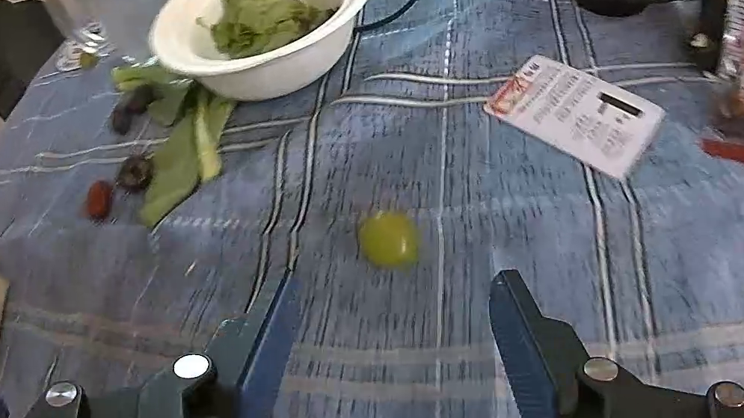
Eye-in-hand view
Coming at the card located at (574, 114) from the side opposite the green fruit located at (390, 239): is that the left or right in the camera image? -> right
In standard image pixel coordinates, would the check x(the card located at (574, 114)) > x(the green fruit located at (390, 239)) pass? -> yes
